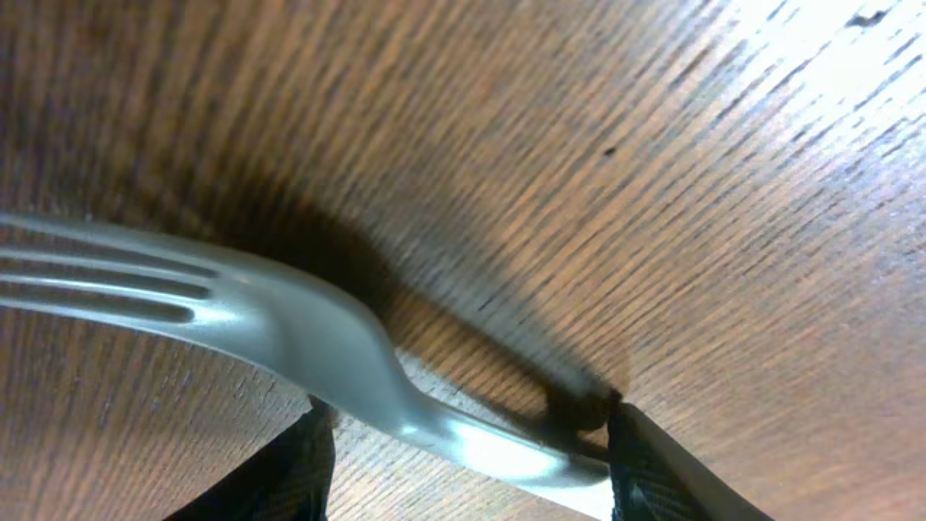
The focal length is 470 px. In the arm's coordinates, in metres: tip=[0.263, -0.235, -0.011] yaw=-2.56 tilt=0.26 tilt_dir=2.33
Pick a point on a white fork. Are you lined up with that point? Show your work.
White fork: pixel (200, 294)
Spot straight below the gripper: (457, 431)
Error right in the picture ≈ -0.038 m
Error up in the picture ≈ 0.038 m
Picture right, in the arm's axes = (cos(yaw), sin(yaw)) = (cos(-2.56), sin(-2.56)) = (-0.836, -0.549)
Picture up, in the arm's axes = (-sin(yaw), cos(yaw)) = (0.549, -0.836)
Move = error right × picture right + error up × picture up = -0.038 × (-0.836, -0.549) + 0.038 × (0.549, -0.836) = (0.053, -0.011) m
New position = tip + move = (0.263, -0.235) + (0.053, -0.011) = (0.316, -0.246) m
Length of the move = √(0.053² + (-0.011)²) = 0.054 m
Lined up (within 0.02 m)? 0.054 ≥ 0.02, so no
